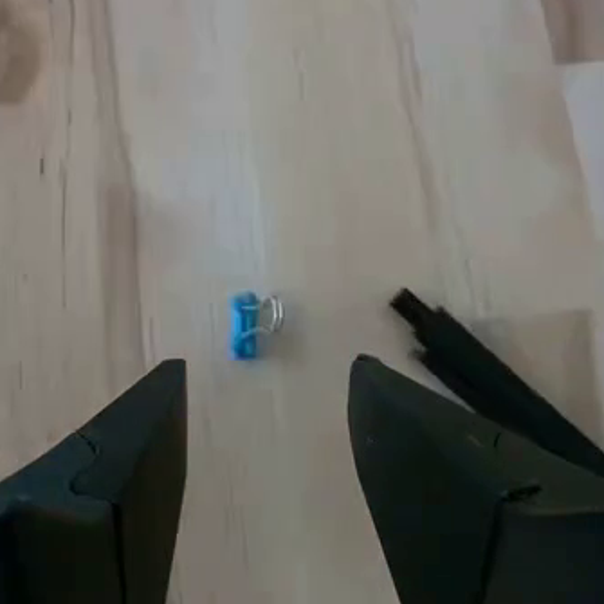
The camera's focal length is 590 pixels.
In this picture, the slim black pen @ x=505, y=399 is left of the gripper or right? right
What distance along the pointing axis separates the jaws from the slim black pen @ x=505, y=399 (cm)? ~2.7 cm
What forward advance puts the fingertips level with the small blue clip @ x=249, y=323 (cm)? ~3.9 cm
